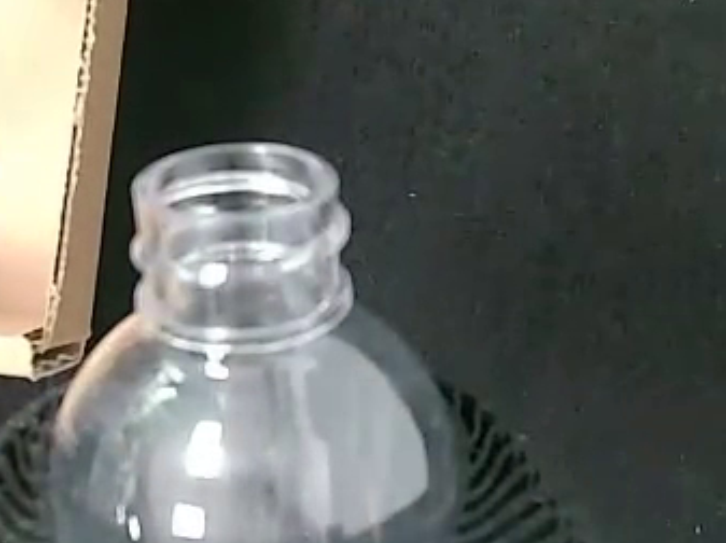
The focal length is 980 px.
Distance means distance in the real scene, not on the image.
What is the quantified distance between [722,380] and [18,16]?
175 millimetres

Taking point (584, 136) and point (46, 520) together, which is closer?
point (46, 520)

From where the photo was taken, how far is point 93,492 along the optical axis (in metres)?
0.107

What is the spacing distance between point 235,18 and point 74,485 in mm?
137

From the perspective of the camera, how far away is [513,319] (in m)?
0.224

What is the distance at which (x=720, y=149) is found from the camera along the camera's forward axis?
22.8cm

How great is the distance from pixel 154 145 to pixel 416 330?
72 millimetres

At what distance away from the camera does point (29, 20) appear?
0.206 metres

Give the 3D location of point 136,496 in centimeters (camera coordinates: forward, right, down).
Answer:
(10.6, -2.5, 2.5)

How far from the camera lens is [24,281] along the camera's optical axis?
0.679 feet

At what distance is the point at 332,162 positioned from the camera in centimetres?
22.0

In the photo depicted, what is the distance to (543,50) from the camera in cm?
22.5

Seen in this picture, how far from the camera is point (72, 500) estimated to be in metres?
0.107

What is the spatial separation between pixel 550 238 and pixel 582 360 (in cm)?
2.9

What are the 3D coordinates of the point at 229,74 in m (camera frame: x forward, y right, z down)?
(0.218, -0.030, -0.044)
